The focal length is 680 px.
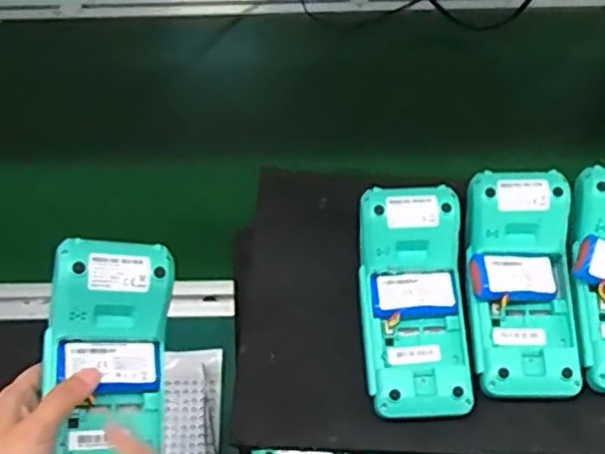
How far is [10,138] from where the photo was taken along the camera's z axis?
3.703 feet

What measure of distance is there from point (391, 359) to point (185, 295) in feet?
0.91

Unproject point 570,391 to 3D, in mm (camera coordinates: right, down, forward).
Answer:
(196, 120, 488)

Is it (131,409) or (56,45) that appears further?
(56,45)

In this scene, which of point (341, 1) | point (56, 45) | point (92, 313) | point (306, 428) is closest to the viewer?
point (92, 313)

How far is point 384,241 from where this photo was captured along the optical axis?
531 mm

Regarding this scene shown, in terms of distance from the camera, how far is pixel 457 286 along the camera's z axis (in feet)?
1.75

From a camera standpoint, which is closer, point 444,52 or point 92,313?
point 92,313

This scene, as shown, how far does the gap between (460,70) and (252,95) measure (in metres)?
0.30

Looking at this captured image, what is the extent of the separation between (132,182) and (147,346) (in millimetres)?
438

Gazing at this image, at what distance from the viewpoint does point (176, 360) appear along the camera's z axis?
717 mm

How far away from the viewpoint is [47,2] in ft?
3.18

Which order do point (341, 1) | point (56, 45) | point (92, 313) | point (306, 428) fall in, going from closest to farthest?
point (92, 313)
point (306, 428)
point (341, 1)
point (56, 45)

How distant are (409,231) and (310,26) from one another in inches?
18.87

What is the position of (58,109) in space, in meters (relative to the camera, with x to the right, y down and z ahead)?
(-0.384, -0.185, 1.101)

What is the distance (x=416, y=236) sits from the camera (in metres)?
0.53

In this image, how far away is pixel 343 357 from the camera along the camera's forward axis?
537mm

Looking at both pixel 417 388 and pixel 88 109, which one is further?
pixel 88 109

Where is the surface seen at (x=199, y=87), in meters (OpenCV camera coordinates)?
(-0.151, -0.205, 1.022)

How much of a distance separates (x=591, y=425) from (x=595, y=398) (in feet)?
0.07

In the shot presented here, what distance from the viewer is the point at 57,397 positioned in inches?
16.93

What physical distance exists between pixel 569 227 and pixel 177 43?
2.117ft

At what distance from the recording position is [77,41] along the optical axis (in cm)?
101.3
